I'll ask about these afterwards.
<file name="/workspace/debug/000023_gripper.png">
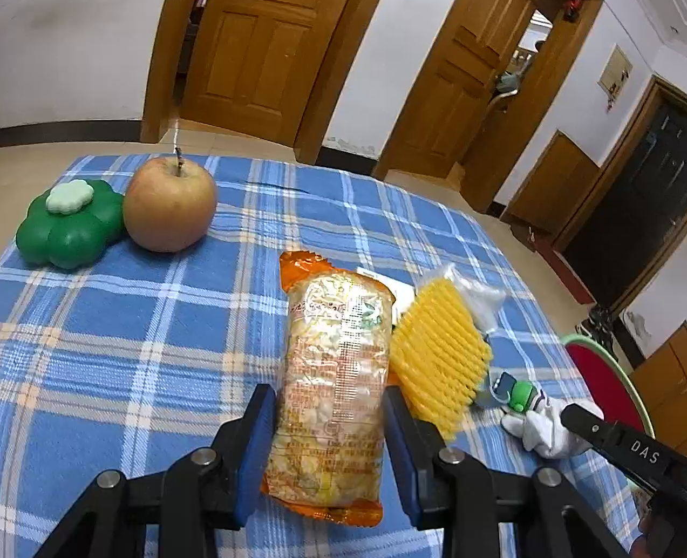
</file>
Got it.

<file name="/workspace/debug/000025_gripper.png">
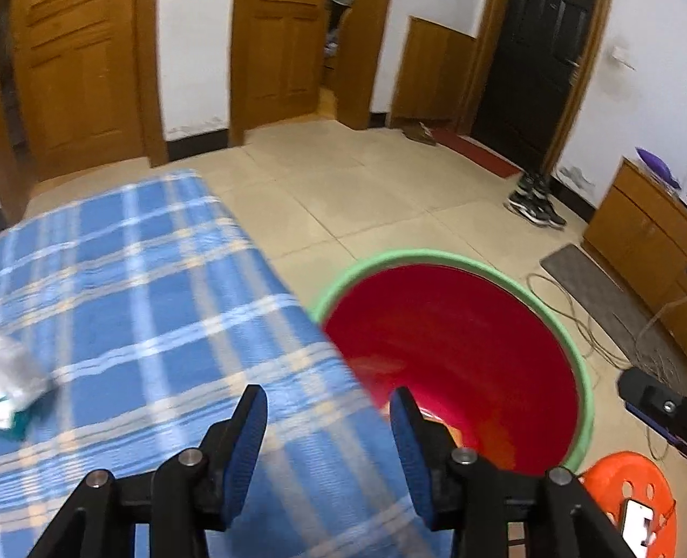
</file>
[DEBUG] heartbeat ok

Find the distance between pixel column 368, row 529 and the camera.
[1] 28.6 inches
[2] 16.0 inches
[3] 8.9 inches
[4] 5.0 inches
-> [4] 5.0 inches
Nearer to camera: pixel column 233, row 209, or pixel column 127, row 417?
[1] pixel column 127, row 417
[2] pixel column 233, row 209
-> [1] pixel column 127, row 417
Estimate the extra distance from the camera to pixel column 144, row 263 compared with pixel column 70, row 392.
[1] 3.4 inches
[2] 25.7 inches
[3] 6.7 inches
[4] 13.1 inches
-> [1] 3.4 inches
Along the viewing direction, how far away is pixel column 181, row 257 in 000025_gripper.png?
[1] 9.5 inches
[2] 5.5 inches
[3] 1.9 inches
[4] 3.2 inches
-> [1] 9.5 inches
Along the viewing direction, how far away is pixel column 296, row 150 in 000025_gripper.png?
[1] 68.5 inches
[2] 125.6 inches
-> [1] 68.5 inches
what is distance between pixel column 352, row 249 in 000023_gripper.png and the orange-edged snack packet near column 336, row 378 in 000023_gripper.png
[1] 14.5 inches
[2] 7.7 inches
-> [2] 7.7 inches
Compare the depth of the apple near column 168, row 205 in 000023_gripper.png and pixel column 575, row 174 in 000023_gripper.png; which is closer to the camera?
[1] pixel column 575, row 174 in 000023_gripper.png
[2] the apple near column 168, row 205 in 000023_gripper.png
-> [2] the apple near column 168, row 205 in 000023_gripper.png
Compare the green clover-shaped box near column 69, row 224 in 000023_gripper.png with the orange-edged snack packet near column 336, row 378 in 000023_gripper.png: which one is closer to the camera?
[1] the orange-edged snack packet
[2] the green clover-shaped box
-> [1] the orange-edged snack packet
